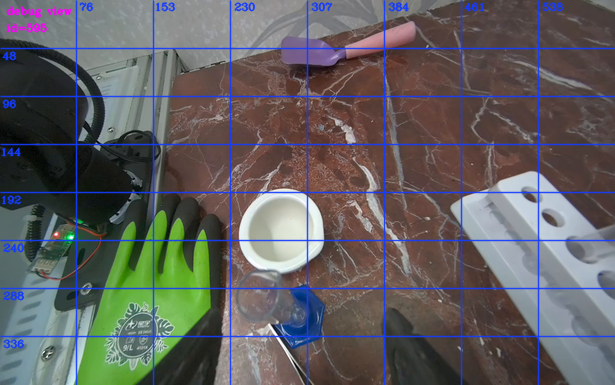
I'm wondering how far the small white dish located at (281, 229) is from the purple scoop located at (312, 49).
27.6 centimetres
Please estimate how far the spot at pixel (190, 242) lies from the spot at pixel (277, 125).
17.3 centimetres
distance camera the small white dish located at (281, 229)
21.3 centimetres
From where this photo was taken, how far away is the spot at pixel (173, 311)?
17.4 centimetres
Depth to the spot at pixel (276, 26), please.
43.3 centimetres
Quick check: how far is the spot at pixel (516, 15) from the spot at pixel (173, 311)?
61.6 centimetres
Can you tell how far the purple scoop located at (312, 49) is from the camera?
33.8 centimetres
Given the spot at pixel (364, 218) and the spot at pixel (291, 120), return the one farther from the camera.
the spot at pixel (291, 120)
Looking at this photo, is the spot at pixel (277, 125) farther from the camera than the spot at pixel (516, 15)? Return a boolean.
false
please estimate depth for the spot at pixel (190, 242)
20.5 centimetres
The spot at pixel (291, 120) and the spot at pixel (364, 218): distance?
16.0 centimetres
